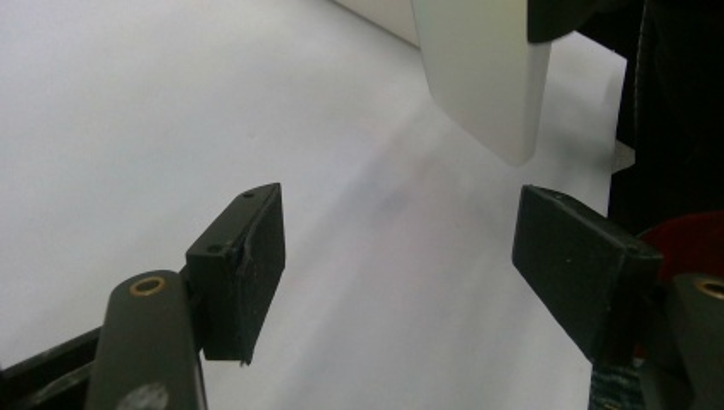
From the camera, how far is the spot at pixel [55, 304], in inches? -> about 6.4 in
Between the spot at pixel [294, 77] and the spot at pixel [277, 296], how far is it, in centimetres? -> about 17.3 cm
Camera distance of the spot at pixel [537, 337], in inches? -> about 8.5 in
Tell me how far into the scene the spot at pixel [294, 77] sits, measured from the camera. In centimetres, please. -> about 28.4 cm
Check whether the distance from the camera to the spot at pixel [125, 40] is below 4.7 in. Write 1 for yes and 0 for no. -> 0
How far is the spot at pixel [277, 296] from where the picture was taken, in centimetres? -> about 19.0 cm
